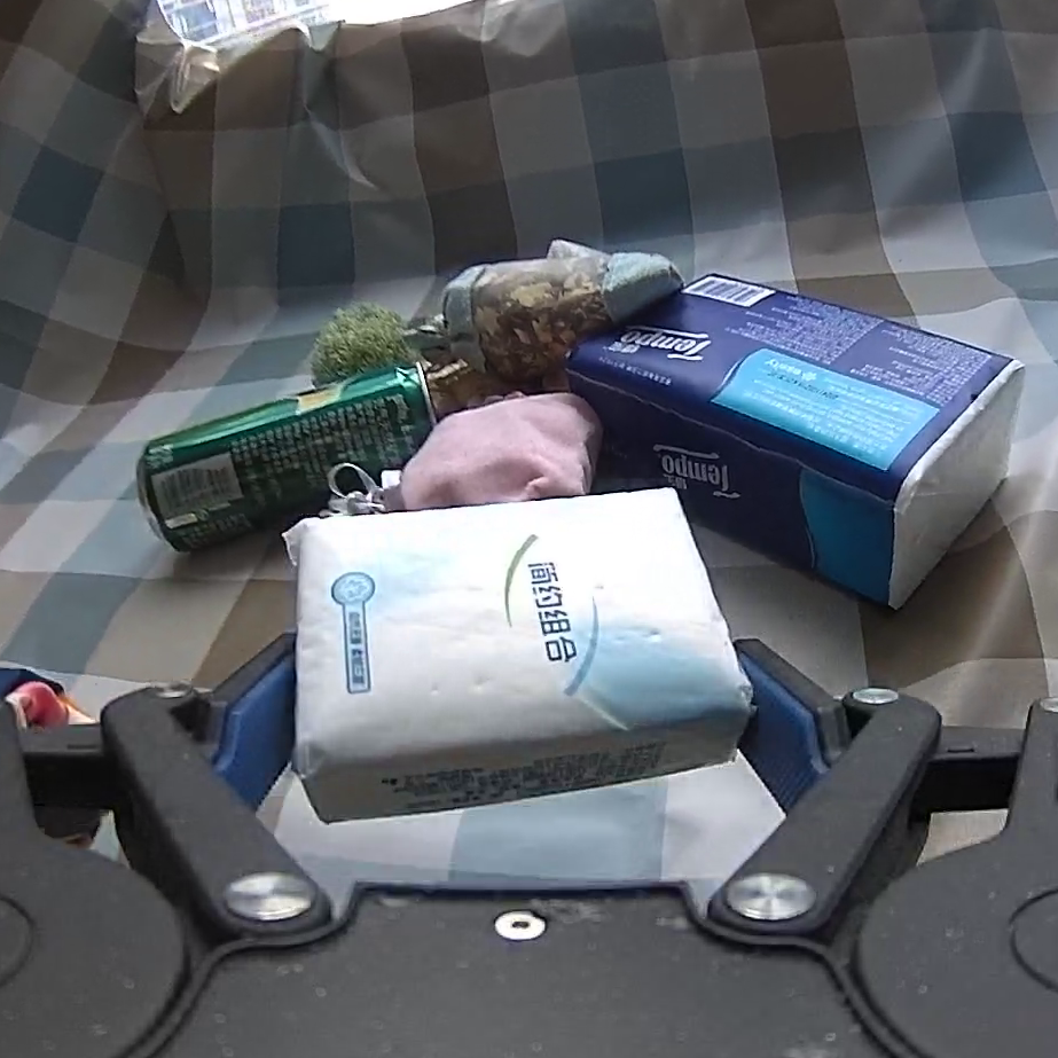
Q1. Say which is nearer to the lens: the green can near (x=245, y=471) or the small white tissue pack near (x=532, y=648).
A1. The small white tissue pack.

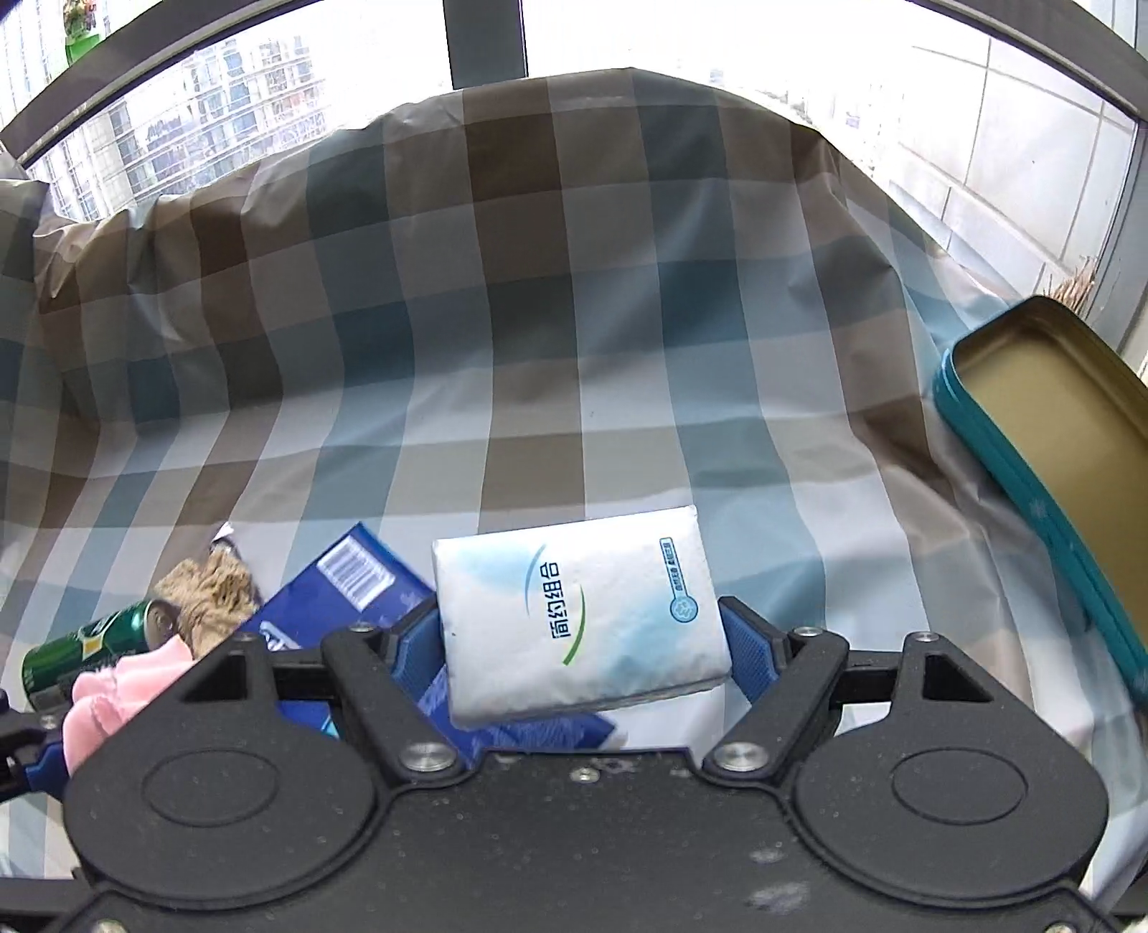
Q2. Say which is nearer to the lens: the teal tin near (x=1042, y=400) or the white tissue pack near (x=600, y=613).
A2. The white tissue pack.

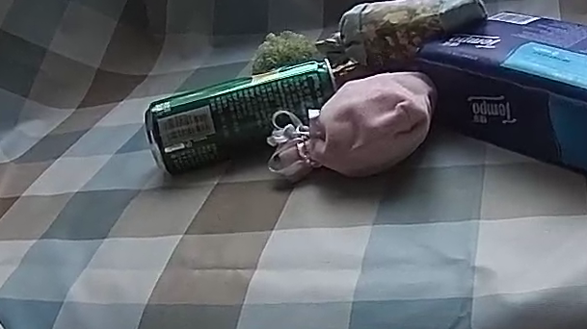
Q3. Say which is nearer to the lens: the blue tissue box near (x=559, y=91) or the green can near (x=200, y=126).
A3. The blue tissue box.

